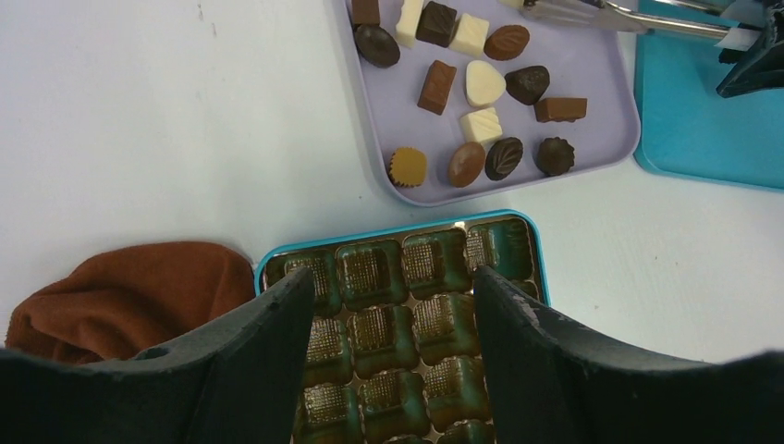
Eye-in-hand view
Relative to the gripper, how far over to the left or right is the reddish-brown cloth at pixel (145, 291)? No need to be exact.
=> left: 17 centimetres
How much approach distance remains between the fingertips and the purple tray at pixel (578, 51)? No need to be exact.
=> 25 centimetres
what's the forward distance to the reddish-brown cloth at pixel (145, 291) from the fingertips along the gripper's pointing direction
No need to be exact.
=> 5 centimetres
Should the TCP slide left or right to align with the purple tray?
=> right
